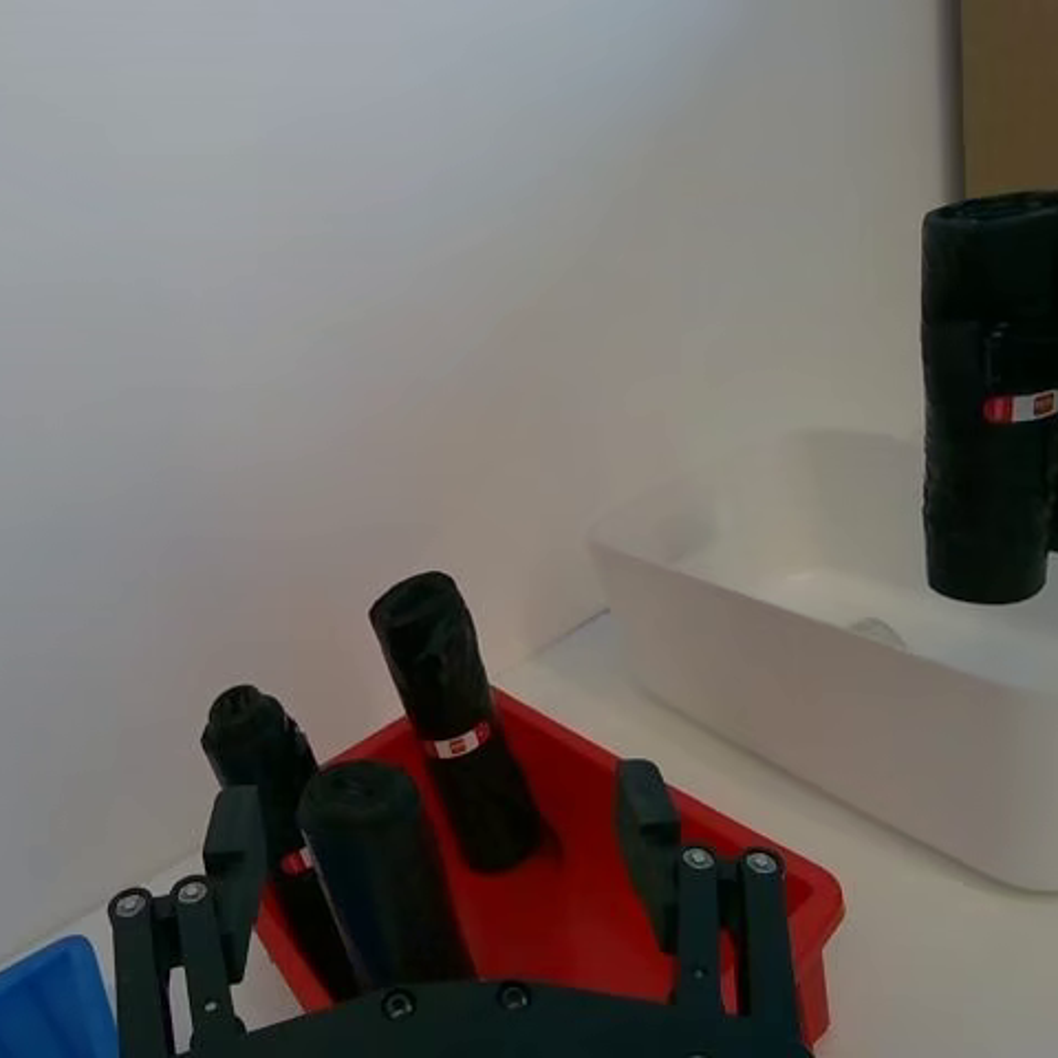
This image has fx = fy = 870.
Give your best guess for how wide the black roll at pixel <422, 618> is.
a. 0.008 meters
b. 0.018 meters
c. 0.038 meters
c
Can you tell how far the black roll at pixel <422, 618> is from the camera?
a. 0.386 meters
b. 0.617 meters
a
